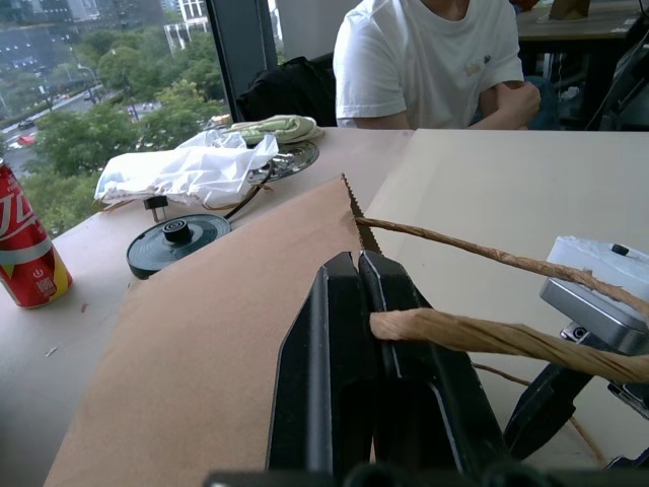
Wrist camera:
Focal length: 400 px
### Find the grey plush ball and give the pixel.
This photo doesn't show any grey plush ball.

### Give a pixel on the white shirt, and its distance along the optical axis in cm.
(426, 62), 84cm

